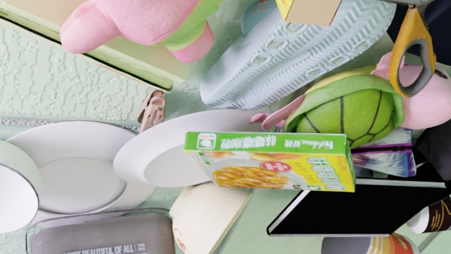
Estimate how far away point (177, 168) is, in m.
0.770
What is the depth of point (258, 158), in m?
0.713
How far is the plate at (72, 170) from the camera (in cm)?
79.7
